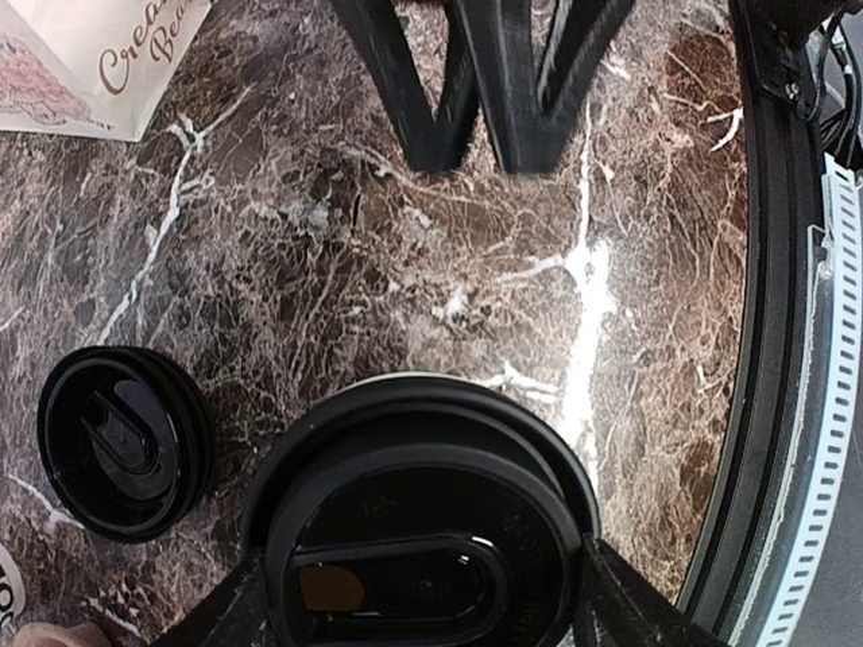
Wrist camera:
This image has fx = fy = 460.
Query: How far is the paper bag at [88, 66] from my fingertips?
Options: 25.1 centimeters | 9.3 centimeters | 15.2 centimeters
Result: 25.1 centimeters
Query: Work out how far the gripper fingertips are from the black lid at [124, 432].
Options: 10.9 centimeters | 36.5 centimeters | 24.4 centimeters | 16.3 centimeters
Result: 16.3 centimeters
